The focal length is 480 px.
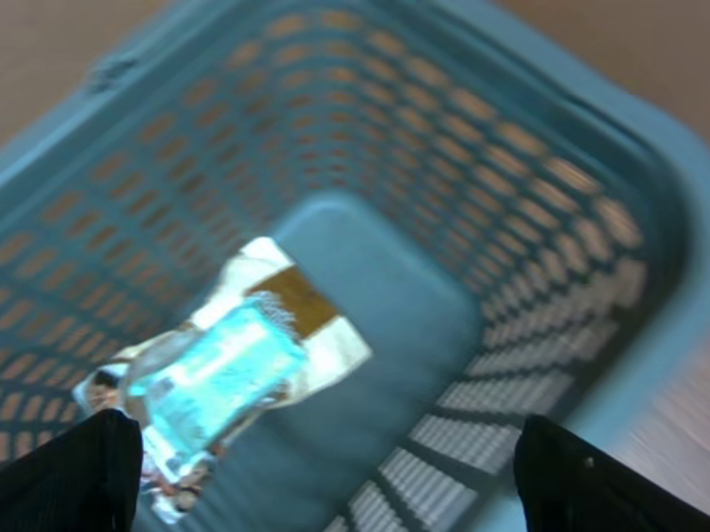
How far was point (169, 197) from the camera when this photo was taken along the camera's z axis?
335 millimetres

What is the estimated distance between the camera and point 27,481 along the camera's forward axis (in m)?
0.062

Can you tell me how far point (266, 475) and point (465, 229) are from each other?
0.878 feet

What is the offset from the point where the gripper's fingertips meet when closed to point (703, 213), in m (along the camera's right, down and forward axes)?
(0.155, -0.056, 0.118)

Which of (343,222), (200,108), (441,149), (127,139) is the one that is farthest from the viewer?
(343,222)

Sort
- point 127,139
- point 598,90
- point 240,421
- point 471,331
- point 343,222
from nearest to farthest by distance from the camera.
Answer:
point 598,90 → point 127,139 → point 240,421 → point 471,331 → point 343,222

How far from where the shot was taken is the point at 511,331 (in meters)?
0.392

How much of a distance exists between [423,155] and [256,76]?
13.1cm

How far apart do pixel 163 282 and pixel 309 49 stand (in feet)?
0.724

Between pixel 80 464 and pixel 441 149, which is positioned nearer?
pixel 80 464

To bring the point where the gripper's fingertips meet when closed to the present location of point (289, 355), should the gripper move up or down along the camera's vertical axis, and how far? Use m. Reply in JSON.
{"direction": "down", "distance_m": 0.040}

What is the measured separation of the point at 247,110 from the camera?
0.336 metres

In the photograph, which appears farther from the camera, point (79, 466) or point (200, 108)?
point (200, 108)

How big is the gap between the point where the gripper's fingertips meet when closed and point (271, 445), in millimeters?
354

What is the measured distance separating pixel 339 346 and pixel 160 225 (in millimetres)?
184

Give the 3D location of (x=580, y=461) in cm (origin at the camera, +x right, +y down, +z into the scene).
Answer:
(3.5, 3.0, 7.6)

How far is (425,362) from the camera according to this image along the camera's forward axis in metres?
0.443

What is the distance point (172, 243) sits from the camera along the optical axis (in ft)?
1.225

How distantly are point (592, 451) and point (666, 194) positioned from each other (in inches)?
7.47

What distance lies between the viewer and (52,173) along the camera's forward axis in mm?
250

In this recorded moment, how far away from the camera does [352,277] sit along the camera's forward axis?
46.9cm

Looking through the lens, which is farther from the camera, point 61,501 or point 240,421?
point 240,421

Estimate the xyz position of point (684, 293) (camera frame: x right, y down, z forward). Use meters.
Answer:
(0.135, 0.011, 0.205)

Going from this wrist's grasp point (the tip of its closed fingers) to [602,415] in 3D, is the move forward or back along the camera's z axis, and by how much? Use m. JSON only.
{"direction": "forward", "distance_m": 0.097}

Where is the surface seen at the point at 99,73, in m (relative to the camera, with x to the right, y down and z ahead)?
(-0.137, -0.104, 0.247)

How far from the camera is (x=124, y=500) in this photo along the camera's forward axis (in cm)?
9.0

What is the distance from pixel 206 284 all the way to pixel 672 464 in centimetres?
45.5
